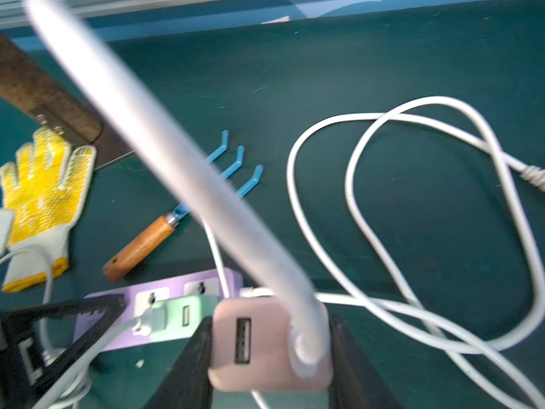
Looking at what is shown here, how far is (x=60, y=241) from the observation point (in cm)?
30.3

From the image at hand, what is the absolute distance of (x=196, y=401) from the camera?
0.256 ft

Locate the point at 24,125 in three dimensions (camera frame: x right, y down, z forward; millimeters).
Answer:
(-430, -127, 411)

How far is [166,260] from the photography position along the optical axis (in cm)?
28.3

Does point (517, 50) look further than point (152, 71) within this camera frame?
No

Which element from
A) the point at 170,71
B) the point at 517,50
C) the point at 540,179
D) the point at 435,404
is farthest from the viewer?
the point at 170,71

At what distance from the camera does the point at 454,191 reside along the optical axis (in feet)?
0.857

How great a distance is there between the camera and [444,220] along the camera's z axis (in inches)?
9.96

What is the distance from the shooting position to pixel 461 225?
0.815 feet

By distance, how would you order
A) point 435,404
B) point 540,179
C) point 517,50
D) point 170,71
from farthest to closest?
point 170,71, point 517,50, point 540,179, point 435,404

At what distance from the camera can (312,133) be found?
1.027 ft

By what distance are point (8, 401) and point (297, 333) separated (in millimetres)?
199

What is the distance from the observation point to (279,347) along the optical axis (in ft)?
0.267

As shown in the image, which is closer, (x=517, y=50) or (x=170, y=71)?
(x=517, y=50)

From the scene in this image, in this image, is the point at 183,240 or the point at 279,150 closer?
the point at 183,240

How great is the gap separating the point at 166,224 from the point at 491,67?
434mm

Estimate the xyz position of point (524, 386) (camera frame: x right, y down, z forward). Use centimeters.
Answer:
(18.8, 12.7, 19.7)

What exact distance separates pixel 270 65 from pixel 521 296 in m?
0.378

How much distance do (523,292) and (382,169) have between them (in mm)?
154

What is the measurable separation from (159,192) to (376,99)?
0.302m

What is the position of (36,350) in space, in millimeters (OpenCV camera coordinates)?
(-167, 96, 176)

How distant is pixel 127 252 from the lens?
0.270 m

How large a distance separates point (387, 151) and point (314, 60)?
0.172m
